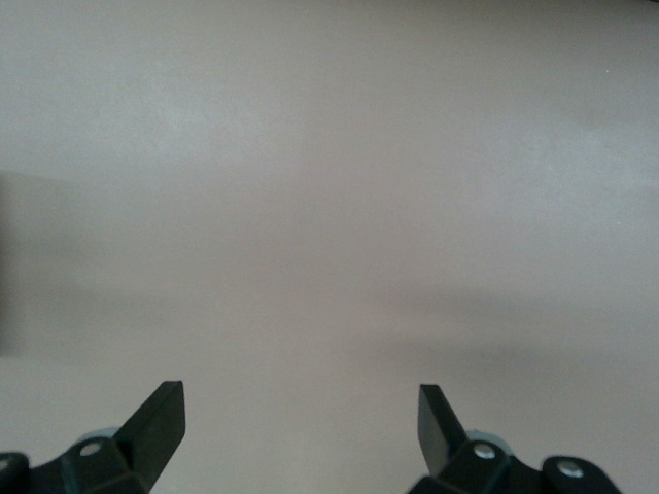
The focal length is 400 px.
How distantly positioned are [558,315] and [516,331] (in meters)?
0.06

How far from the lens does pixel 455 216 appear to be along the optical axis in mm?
519

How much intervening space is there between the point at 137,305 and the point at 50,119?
0.858 ft

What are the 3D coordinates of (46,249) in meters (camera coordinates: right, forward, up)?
(-0.380, 0.525, -0.001)

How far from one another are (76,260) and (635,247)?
744 mm

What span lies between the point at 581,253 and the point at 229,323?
0.48 metres

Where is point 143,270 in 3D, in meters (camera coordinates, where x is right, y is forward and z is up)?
(-0.251, 0.528, -0.029)

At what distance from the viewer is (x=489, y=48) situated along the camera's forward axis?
0.49 m

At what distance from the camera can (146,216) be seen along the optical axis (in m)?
0.52

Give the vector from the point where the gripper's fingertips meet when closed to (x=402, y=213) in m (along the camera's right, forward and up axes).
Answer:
(0.102, 0.355, 0.105)

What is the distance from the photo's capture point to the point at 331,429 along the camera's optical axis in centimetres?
55.8

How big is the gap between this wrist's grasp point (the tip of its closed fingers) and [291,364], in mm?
397

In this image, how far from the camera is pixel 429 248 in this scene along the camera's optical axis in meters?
0.53

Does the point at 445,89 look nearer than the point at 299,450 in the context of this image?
Yes

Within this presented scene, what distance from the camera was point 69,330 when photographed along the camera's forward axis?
0.54m

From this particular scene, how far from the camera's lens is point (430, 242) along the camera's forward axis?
1.718ft

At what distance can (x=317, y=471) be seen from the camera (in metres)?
0.57

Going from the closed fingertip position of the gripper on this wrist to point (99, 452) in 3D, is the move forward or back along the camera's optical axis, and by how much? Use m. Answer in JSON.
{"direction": "back", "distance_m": 0.059}

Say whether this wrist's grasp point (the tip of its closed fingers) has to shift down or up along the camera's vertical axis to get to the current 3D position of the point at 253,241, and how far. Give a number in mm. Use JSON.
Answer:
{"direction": "up", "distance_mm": 69}

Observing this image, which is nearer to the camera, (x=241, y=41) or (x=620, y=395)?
(x=241, y=41)

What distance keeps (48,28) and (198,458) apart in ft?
1.97

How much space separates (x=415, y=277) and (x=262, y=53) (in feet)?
1.14

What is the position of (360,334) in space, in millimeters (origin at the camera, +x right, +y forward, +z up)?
(39, 540, -117)

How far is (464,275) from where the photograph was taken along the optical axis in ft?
1.74

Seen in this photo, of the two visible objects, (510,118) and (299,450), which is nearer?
(510,118)
